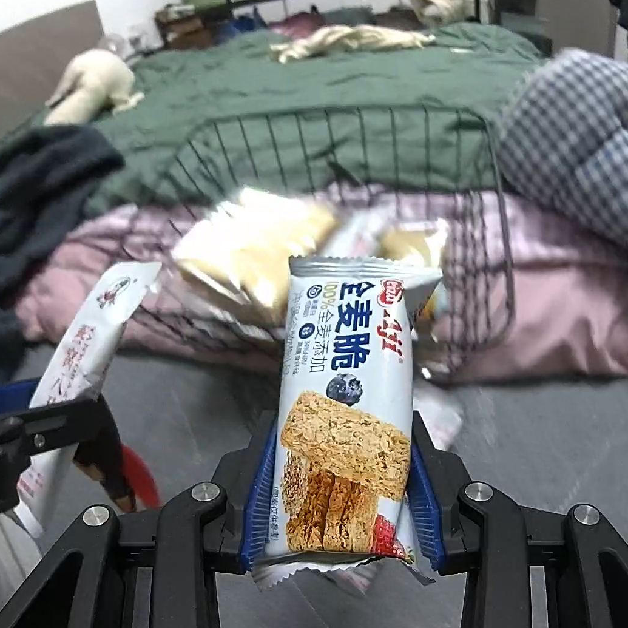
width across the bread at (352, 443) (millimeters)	19
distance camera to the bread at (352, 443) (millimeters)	97
